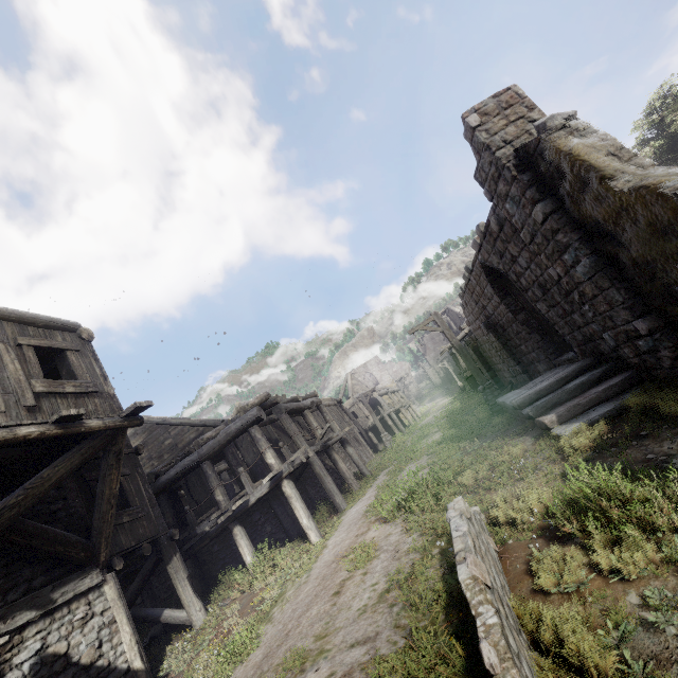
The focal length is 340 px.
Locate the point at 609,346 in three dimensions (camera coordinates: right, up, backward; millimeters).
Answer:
(6456, -190, -8086)

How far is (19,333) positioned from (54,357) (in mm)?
938

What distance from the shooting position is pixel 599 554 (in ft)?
12.3

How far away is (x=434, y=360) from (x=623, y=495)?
247ft

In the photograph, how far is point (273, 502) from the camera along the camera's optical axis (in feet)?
44.3

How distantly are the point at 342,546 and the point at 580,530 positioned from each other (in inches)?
223

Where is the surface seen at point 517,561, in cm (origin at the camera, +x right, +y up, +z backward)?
(235, -293, -446)

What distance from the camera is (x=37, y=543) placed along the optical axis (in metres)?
6.71

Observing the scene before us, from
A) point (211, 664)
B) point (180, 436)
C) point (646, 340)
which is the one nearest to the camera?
point (646, 340)

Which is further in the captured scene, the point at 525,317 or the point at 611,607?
the point at 525,317

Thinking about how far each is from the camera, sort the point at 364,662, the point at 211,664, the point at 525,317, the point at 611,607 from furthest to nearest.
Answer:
the point at 525,317
the point at 211,664
the point at 364,662
the point at 611,607

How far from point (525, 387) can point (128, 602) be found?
13.9m

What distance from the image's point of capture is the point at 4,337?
711 centimetres

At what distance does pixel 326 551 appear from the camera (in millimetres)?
8508

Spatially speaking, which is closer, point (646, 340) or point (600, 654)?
point (600, 654)

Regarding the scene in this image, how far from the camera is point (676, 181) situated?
4844 mm

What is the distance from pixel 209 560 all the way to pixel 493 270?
16.1m

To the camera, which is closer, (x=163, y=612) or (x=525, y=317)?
(x=163, y=612)

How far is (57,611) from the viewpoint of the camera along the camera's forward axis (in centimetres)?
688

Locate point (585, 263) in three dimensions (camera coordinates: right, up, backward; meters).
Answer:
(4.76, 1.46, -6.55)

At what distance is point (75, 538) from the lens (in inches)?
294

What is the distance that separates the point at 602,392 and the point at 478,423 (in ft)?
19.9

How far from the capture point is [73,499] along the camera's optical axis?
834 cm
